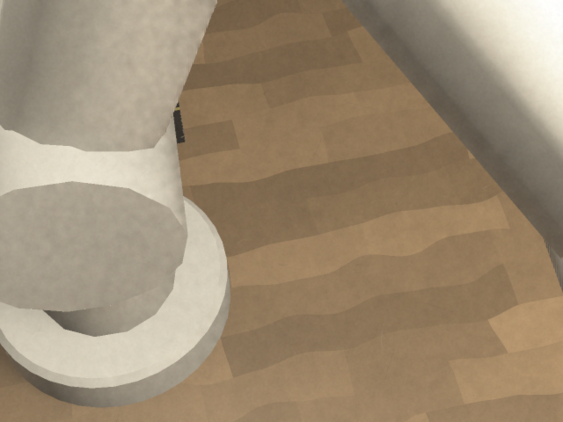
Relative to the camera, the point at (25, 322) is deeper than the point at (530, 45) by 0.31m.
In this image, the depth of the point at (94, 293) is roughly 0.49m.
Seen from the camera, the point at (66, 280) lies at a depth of 0.48m.
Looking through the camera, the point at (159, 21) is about 0.37m away.
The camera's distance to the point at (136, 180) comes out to 0.43m.
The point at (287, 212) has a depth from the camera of 0.65m.
